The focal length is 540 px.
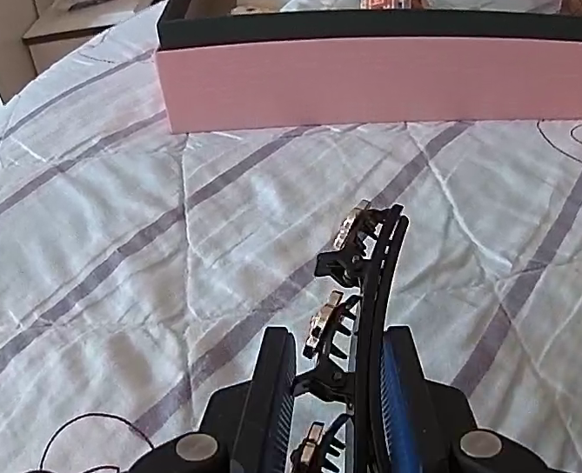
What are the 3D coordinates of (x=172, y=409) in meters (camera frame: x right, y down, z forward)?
(-0.037, 0.053, 0.156)

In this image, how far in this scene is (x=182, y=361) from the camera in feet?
0.551

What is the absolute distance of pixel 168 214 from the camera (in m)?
0.215

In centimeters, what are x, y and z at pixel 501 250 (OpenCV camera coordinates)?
(8.0, 0.6, 19.3)

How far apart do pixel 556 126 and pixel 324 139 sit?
12.0cm

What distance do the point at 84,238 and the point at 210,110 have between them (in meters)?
0.089

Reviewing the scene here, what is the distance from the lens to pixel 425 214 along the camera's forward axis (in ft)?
0.687

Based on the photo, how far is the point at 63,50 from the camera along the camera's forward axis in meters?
1.078

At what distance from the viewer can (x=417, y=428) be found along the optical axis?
85mm

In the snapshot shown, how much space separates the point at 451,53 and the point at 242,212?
120 millimetres

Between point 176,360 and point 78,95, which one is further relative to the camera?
point 78,95

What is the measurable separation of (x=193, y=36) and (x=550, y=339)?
0.191 metres

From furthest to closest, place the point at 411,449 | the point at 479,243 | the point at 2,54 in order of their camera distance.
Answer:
the point at 2,54 → the point at 479,243 → the point at 411,449

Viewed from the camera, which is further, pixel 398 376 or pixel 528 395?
pixel 528 395

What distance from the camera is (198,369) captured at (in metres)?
0.166

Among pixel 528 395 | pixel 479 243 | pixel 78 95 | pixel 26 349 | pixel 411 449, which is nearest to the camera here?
pixel 411 449

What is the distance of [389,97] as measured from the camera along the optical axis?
247 millimetres

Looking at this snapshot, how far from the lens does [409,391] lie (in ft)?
0.307

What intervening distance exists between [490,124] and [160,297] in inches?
6.99

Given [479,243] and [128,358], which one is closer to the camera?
[128,358]

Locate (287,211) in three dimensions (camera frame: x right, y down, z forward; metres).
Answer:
(-0.001, -0.010, 0.214)

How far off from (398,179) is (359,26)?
70 mm

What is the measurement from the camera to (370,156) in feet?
0.775
